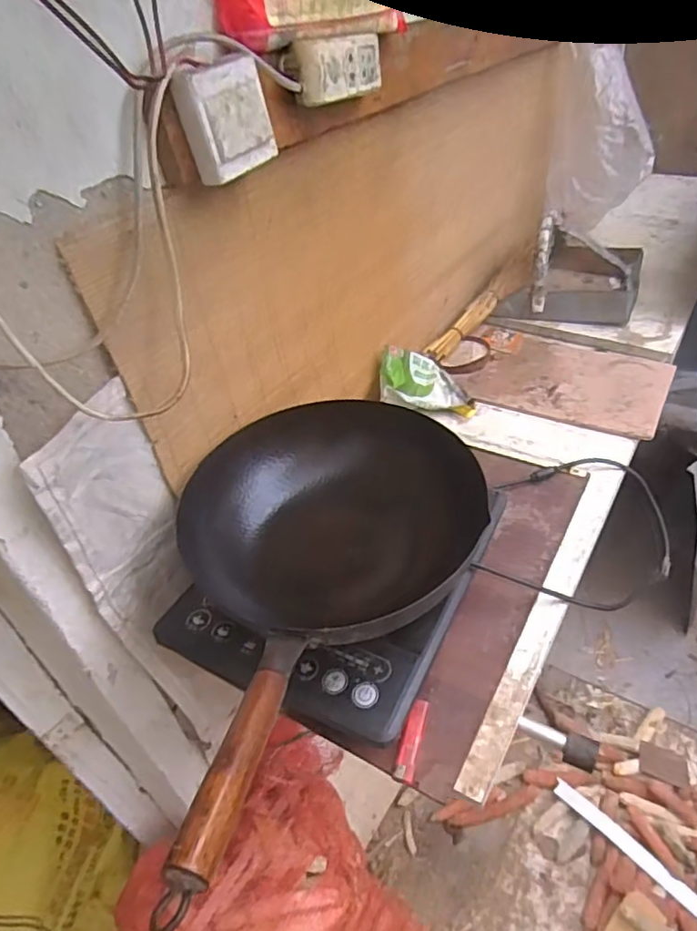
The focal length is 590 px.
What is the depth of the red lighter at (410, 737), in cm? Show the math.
Endpoints: (420, 699), (401, 782)
True span ≈ 8.1 cm
Apparent span = √((420 - 401)² + (782 - 699)²) = 85 px
Depth = focal length · true span / apparent span = 590 · 8.1 / 85 = 56.2 cm
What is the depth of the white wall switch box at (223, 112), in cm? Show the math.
Endpoints: (209, 64), (241, 176)
True span ≈ 10.7 cm
Apparent span = √((241 - 209)² + (176 - 64)²) = 116 px
Depth = focal length · true span / apparent span = 590 · 10.7 / 116 = 54.4 cm
